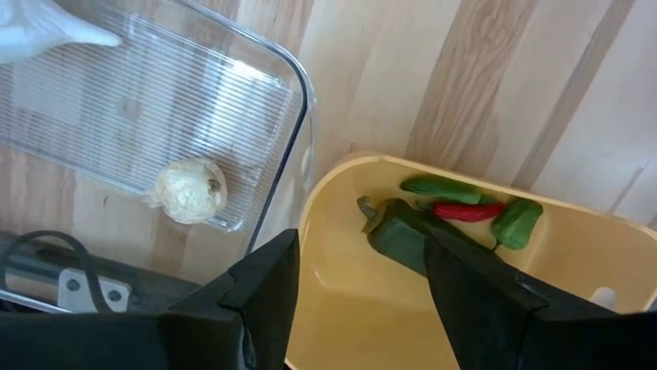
Query: Rotating the image by a half turn, which half holds the white garlic, right or left?
Result: Right.
Query: After a pan to centre the white garlic that goes twice as far as needed, on which side of centre does the white garlic end up, right or left?
Result: Right.
Query: The yellow basket at (575, 251) sits toward which compass direction, west or east, if this photo was taken with the camera level and looking south?
Result: West.
